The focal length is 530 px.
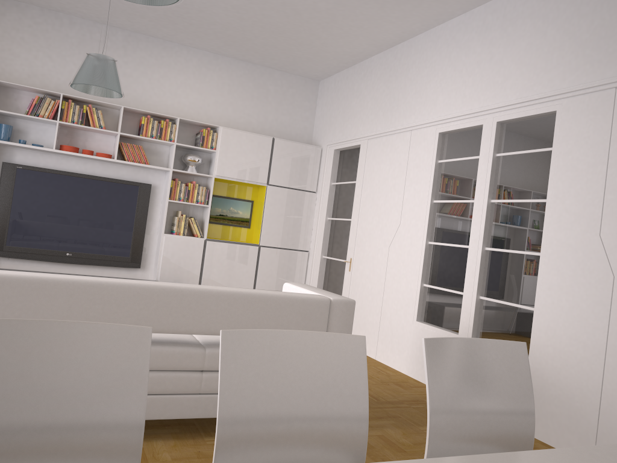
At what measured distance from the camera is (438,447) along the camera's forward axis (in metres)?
1.73

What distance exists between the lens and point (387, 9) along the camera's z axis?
520 centimetres

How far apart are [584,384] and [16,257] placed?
19.2 feet

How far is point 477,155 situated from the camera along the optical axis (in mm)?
4736

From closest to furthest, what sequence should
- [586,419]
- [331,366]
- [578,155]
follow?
[331,366]
[586,419]
[578,155]

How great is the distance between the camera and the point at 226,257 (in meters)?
6.97

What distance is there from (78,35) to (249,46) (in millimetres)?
2072

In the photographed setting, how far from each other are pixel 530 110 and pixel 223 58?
444cm

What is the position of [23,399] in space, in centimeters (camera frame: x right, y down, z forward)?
(-67, 42, 126)

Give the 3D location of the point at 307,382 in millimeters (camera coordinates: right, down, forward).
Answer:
(-3, 481, 1587)

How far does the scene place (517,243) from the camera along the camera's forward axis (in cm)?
421

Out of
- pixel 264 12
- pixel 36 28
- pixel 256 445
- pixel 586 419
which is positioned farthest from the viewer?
pixel 36 28

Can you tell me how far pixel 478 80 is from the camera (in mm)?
4787

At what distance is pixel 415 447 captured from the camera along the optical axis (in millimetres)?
3311

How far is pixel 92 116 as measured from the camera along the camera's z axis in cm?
633

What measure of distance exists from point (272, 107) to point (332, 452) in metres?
6.46

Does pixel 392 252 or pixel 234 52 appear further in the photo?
pixel 234 52

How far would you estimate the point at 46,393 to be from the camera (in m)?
1.28

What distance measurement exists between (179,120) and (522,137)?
4.26m

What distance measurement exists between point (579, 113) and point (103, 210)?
5.24 meters

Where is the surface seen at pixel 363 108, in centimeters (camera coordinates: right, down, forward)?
(68, -139, 661)

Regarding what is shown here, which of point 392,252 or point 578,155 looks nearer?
point 578,155

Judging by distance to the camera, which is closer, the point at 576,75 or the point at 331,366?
the point at 331,366
